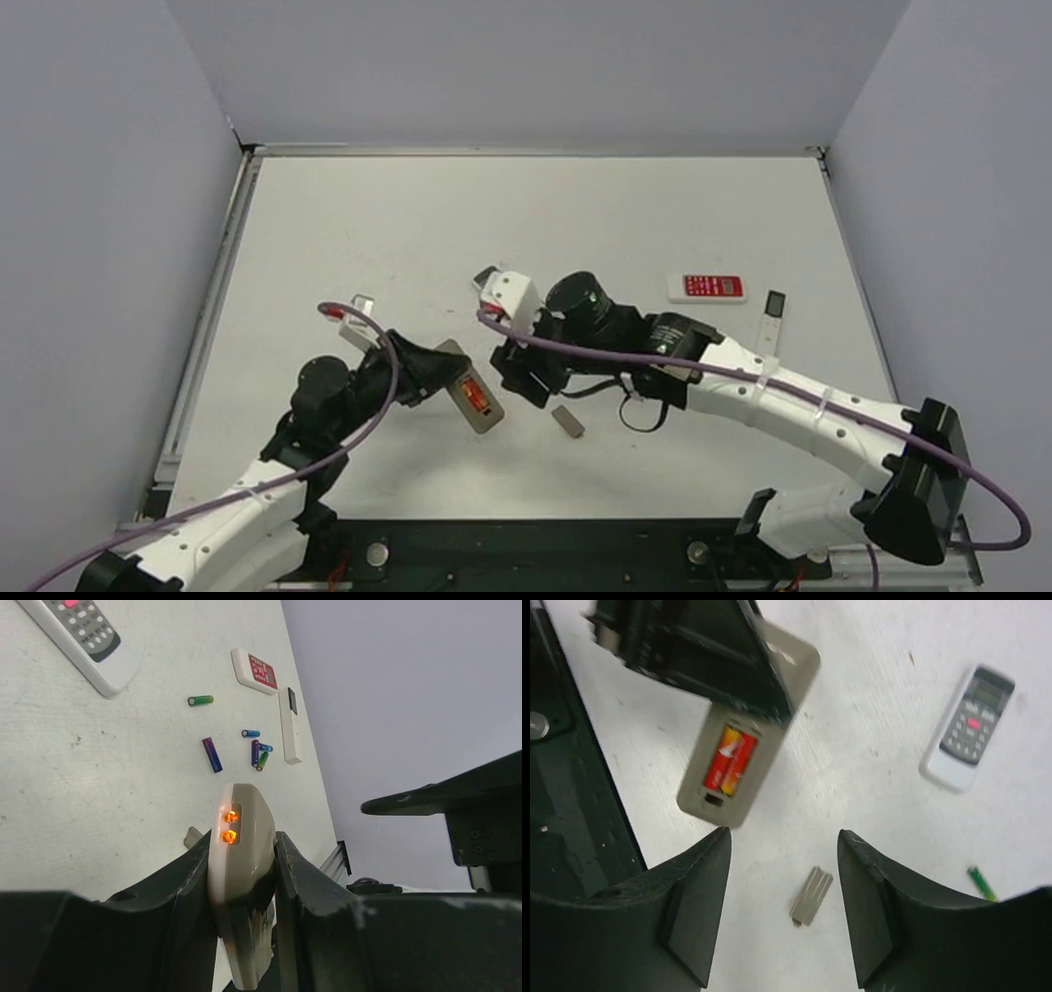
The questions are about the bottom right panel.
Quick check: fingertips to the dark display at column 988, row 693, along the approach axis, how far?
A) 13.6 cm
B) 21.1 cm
B) 21.1 cm

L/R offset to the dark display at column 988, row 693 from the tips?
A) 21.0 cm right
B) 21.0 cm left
A) 21.0 cm right

